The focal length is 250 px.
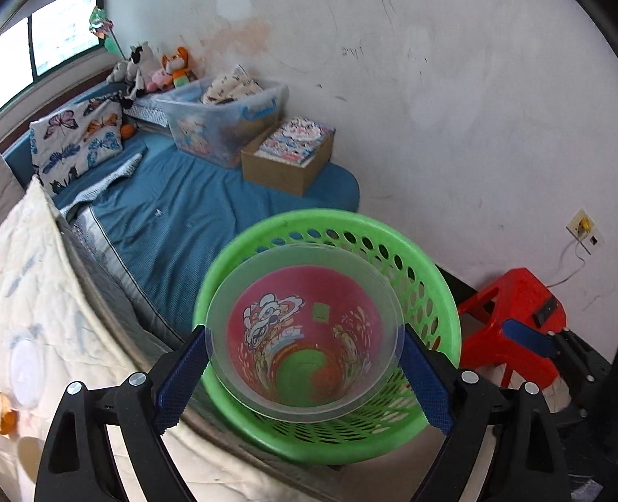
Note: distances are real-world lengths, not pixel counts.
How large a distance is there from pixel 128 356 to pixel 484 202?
2.839ft

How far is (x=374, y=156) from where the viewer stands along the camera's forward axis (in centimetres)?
76.7

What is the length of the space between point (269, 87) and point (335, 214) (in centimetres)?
69.0

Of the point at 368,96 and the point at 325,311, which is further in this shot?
the point at 368,96

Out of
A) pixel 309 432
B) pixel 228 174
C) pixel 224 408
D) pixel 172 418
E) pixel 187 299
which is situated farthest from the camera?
pixel 228 174

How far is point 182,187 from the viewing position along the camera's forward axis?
714 mm

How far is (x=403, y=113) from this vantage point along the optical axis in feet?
1.999

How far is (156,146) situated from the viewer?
899 millimetres

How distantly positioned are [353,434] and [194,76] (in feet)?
4.505

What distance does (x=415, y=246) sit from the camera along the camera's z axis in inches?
10.94

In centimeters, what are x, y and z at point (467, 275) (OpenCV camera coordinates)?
(61.1, 8.7, 82.2)

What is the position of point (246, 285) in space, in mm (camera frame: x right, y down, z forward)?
(-33, 18, 130)

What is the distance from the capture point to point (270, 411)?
89 millimetres

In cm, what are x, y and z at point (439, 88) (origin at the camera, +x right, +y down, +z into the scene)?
(34.9, -43.6, 49.8)

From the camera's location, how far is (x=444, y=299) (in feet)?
0.790

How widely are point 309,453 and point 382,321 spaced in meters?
0.128

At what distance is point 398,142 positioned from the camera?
681mm

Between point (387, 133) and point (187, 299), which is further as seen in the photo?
point (387, 133)

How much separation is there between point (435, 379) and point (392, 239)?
0.756ft

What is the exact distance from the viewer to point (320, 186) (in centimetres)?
76.4

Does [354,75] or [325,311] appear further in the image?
[354,75]

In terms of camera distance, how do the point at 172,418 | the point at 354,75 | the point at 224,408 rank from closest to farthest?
the point at 172,418 < the point at 224,408 < the point at 354,75

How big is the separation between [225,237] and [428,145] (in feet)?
2.056
